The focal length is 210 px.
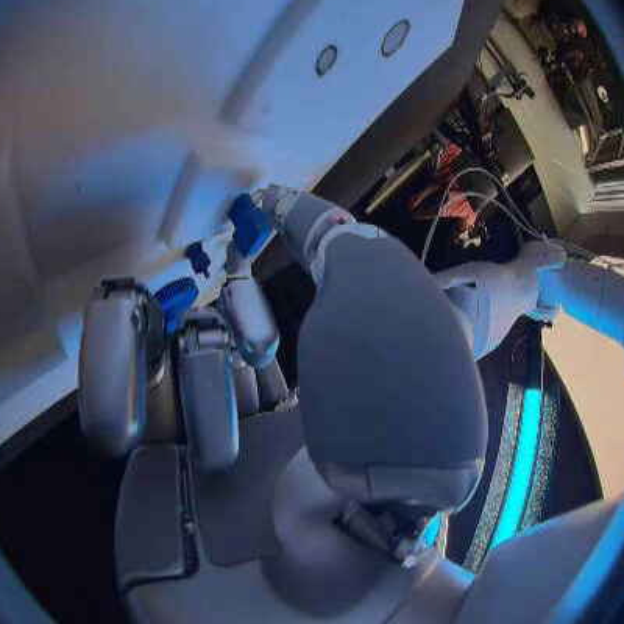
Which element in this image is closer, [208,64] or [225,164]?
[208,64]

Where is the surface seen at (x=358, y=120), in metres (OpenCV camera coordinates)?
(0.038, -0.115, 0.133)

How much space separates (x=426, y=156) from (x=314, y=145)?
4.690ft

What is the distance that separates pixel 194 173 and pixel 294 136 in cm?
5.7

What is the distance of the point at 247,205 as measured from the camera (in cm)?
10.5

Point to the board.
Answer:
(66, 225)

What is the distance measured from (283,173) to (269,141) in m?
0.036

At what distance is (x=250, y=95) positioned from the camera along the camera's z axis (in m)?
0.057

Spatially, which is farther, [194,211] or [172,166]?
[194,211]

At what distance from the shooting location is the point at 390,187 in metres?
1.320

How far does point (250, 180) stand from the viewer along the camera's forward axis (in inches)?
4.06

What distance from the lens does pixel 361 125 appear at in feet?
0.475

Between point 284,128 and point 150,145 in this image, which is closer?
point 150,145

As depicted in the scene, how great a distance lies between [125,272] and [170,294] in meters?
0.056

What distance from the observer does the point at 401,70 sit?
103 mm

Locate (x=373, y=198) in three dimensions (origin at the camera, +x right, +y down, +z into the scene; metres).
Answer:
(0.460, -0.652, 1.423)

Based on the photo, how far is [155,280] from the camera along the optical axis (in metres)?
0.117

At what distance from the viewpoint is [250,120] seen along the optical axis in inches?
2.66
